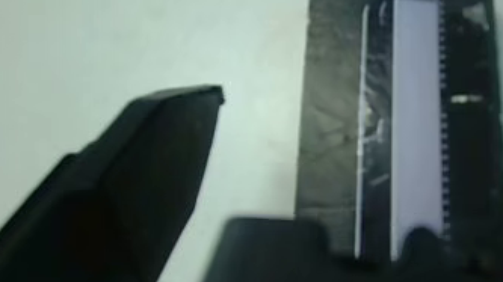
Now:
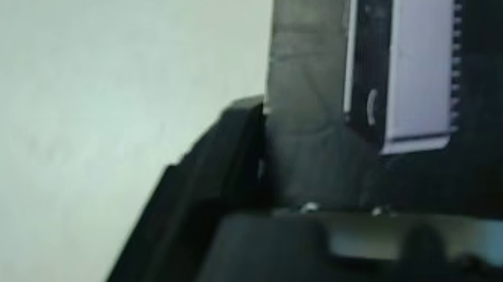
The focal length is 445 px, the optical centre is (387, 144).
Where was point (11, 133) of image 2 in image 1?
out of view
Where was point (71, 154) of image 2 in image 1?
out of view
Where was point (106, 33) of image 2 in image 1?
out of view
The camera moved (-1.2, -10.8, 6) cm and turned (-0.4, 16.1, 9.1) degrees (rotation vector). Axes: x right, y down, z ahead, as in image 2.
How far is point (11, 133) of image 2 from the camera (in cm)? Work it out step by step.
Same point in image 1: out of view, so can't triangulate
Depth ~ 10.2 cm
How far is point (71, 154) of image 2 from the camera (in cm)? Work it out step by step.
Same point in image 1: out of view, so can't triangulate
Depth ~ 10.2 cm
